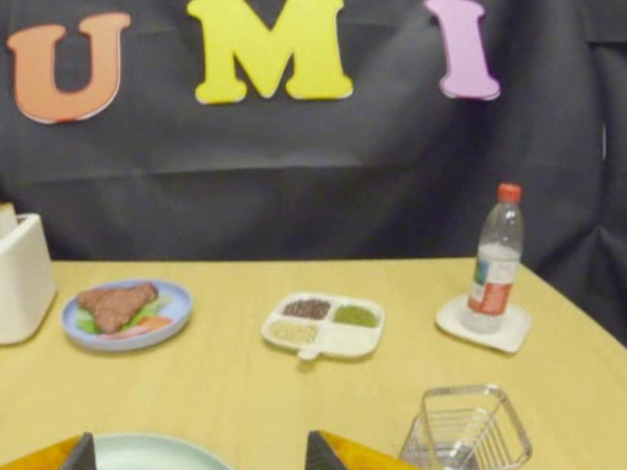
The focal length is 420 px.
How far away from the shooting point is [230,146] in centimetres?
88.9

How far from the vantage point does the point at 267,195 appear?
0.93 metres

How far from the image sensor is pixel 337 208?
960mm

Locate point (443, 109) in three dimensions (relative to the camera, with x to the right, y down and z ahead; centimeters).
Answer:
(31.8, -33.3, 91.6)

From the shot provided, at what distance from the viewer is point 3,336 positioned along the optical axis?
430 millimetres

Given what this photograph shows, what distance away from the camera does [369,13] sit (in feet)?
2.78

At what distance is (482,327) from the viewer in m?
0.55

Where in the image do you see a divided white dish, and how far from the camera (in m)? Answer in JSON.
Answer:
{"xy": [327, 324], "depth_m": 0.550}

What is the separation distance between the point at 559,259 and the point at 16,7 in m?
1.59

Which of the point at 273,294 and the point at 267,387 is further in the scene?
the point at 273,294

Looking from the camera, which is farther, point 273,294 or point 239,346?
point 273,294

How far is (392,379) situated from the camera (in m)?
0.45

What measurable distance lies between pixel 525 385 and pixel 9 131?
112.6 centimetres

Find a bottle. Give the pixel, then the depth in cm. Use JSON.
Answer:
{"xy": [497, 265], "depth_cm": 52.7}

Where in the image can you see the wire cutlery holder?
(468, 439)

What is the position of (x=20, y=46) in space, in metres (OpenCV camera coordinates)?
(-0.656, -0.545, 0.727)

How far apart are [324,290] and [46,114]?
29.83 inches

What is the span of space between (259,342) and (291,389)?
0.375 feet

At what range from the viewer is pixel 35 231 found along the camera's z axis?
53.2cm
